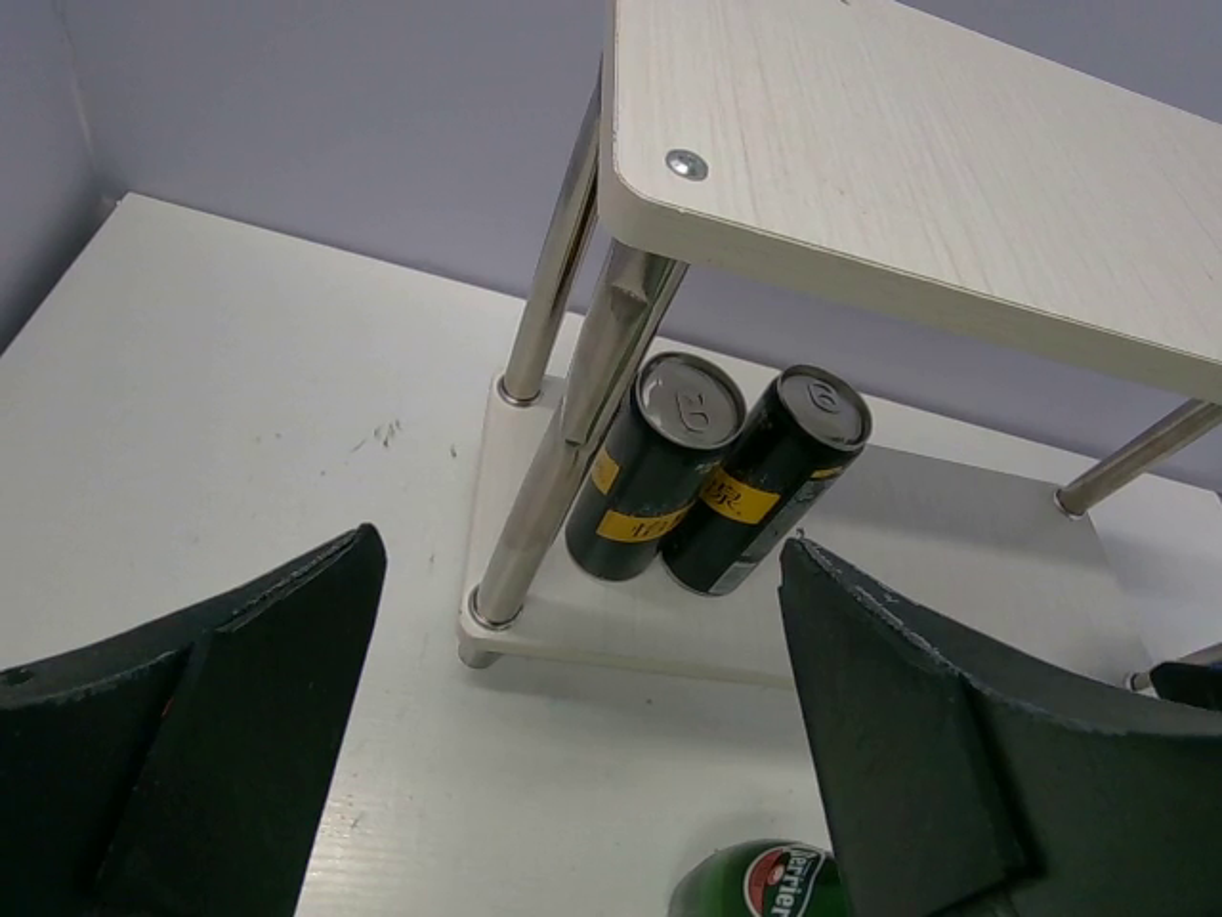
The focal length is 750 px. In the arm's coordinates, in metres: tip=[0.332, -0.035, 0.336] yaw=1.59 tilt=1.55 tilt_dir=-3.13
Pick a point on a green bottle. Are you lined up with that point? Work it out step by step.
Green bottle: at (760, 877)
Where the gripper would land if lowered straight down: (411, 855)
Offset right in the image: about 0.149 m
Offset up in the image: about -0.017 m
Image right, in the arm's axes = (cos(yaw), sin(yaw)) = (cos(1.59), sin(1.59)) = (-0.019, 1.000)
Image up, in the arm's axes = (-sin(yaw), cos(yaw)) = (-1.000, -0.019)
Move = offset right * image right + offset up * image up = 0.149 * (-0.019, 1.000) + (-0.017) * (-1.000, -0.019) = (0.014, 0.149) m
Goal = tip + move = (0.332, -0.035) + (0.014, 0.149) = (0.346, 0.114) m
Distance to move = sqrt(0.014^2 + 0.149^2) = 0.150 m
Lined up (within 0.02 m)? 0.150 >= 0.02, so no
